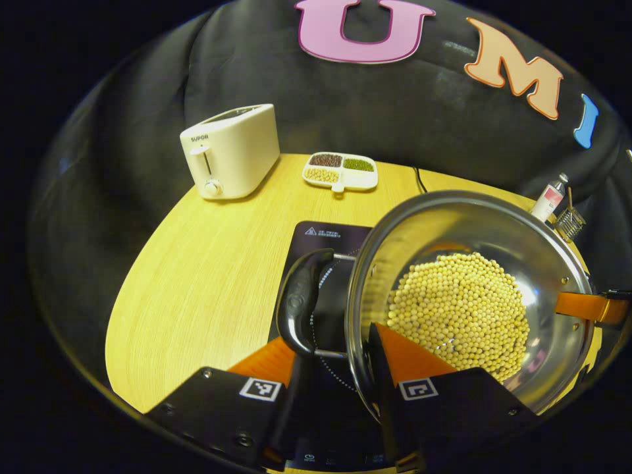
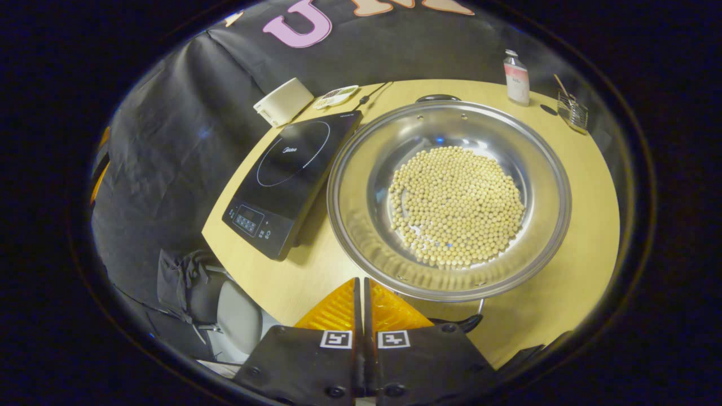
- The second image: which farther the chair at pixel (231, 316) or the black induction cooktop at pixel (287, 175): chair
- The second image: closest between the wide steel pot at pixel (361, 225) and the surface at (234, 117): wide steel pot at pixel (361, 225)
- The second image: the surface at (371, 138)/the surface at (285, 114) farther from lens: surface at (285, 114)
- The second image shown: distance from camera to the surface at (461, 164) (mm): 223
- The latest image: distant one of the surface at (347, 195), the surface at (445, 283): surface at (347, 195)
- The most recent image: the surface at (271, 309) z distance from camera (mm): 232
